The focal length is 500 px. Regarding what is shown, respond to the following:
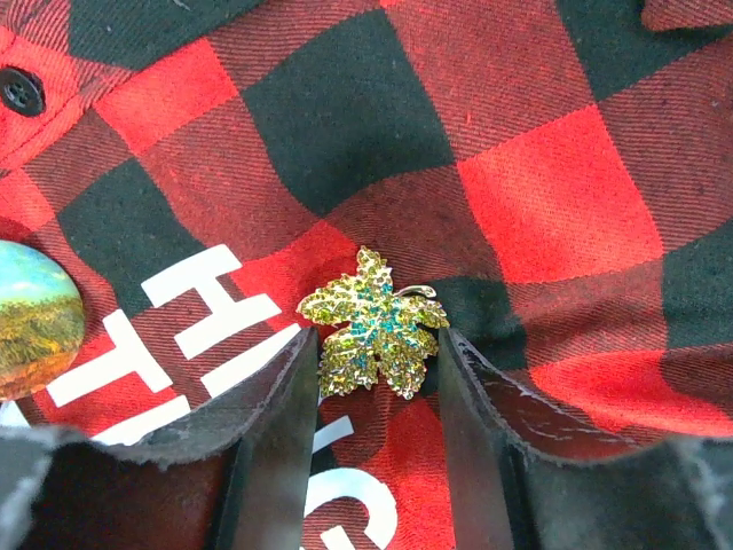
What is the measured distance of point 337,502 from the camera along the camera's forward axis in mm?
168

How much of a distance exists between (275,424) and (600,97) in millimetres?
104

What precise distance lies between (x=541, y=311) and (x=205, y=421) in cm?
9.7

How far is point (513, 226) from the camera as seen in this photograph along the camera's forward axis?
0.426 feet

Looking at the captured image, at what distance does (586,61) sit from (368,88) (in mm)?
52

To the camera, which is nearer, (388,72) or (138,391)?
(388,72)

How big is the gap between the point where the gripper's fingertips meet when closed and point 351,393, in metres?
0.02

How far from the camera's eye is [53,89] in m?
0.13

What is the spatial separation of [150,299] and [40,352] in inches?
1.25

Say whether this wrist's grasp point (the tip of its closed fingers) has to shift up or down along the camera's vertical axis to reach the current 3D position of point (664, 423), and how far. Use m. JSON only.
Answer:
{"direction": "down", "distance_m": 0.024}

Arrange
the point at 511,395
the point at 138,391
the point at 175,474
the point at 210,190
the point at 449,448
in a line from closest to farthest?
the point at 175,474 < the point at 511,395 < the point at 449,448 < the point at 210,190 < the point at 138,391

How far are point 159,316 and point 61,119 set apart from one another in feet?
0.19

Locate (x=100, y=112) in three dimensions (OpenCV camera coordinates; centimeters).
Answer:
(-6.7, -4.1, 12.7)

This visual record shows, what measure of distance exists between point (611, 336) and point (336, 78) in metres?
0.10

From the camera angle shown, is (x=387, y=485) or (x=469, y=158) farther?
(x=387, y=485)

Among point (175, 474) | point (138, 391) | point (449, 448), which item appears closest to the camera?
point (175, 474)

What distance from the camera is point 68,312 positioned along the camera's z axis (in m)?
0.15

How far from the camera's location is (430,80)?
117 mm

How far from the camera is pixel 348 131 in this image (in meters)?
0.12

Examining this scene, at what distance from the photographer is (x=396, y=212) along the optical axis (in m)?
0.13

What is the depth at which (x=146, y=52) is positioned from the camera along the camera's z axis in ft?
0.39

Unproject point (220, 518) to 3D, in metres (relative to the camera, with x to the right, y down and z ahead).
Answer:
(-0.016, 0.027, 0.056)

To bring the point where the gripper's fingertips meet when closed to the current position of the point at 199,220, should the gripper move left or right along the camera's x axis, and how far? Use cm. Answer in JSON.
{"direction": "left", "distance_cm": 5.0}

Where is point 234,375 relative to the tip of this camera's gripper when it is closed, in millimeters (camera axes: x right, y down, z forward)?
(-45, 12, 8)

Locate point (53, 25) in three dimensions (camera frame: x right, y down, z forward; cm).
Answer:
(-7.3, -5.8, 11.8)

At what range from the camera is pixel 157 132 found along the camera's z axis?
0.424ft
